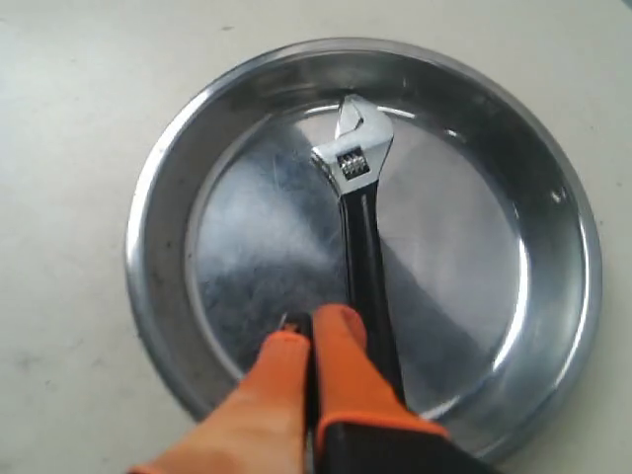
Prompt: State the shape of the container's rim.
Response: The container's rim is round.

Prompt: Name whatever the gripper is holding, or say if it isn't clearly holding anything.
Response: Nothing that can be clearly seen

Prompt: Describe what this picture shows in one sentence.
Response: An adjustable wrench with a black handle lies in a shiny metal pan on a pale surface, with orange gripper fingers in the foreground.

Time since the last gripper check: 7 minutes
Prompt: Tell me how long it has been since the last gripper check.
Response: It has been 7 minutes since the last gripper check.

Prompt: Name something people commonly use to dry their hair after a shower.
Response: A towel

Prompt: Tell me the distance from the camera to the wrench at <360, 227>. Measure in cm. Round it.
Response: 24

